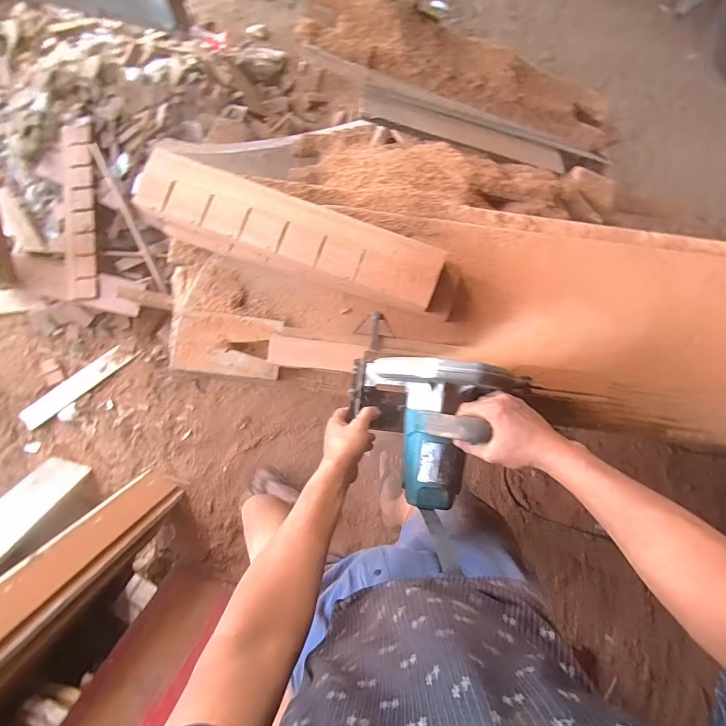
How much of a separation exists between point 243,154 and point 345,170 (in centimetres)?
42.4

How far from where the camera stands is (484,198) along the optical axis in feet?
2.890

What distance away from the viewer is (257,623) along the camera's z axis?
355mm

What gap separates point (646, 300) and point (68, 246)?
5.268ft

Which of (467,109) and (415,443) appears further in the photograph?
(467,109)

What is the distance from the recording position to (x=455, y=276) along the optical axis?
0.759 m

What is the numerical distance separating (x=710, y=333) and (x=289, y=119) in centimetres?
154.5

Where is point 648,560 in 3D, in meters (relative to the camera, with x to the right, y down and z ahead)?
(0.279, 0.193, 0.368)

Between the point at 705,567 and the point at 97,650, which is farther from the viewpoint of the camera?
the point at 97,650

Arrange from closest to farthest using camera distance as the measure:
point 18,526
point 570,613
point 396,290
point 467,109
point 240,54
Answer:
point 396,290, point 467,109, point 18,526, point 570,613, point 240,54

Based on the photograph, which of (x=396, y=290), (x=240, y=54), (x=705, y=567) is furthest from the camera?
(x=240, y=54)

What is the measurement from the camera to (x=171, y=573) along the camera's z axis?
125.1 centimetres

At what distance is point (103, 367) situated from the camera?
1361mm

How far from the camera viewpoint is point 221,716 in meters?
0.267

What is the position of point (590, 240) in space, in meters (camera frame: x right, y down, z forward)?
(0.457, -0.242, 0.804)

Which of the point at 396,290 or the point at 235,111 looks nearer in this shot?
the point at 396,290

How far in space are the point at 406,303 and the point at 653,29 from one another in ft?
6.621

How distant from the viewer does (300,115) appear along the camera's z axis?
1633 millimetres

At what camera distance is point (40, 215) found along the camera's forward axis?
1.346 metres

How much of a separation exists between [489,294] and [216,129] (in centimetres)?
110.3

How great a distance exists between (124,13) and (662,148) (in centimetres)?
213.4

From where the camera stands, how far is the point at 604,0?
1751 mm

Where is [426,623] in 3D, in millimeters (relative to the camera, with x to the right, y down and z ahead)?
(55, 226, 322)
